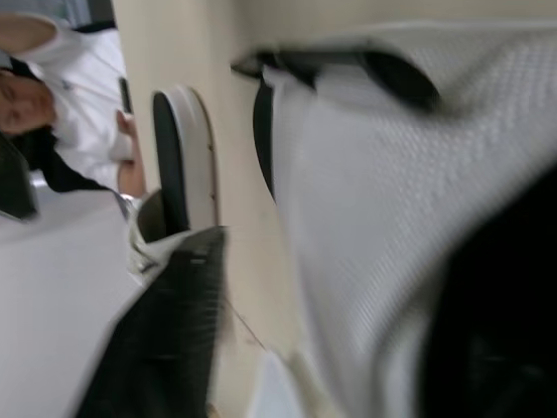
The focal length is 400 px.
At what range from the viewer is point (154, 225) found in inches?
14.66

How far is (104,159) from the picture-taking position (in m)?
1.144

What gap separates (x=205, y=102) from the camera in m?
0.273

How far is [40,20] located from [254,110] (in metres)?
1.078

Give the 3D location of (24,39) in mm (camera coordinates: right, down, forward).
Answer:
(-622, -415, 948)

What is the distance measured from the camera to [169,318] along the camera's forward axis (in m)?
0.066

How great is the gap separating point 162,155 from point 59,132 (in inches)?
38.38

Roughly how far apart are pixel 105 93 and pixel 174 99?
0.856m

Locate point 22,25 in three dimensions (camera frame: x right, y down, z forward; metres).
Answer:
(-0.623, -0.447, 0.942)

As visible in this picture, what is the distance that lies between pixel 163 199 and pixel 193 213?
6.2 cm

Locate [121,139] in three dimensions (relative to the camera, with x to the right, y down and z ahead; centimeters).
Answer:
(-43.7, -19.3, 109.0)

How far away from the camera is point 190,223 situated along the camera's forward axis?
331 millimetres

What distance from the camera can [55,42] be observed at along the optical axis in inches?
39.65

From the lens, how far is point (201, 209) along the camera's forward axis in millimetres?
328

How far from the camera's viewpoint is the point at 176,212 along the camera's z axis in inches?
13.71

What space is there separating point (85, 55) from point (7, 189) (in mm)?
1049

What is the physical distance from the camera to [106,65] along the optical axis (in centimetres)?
102.4

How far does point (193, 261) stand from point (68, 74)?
1.158 metres
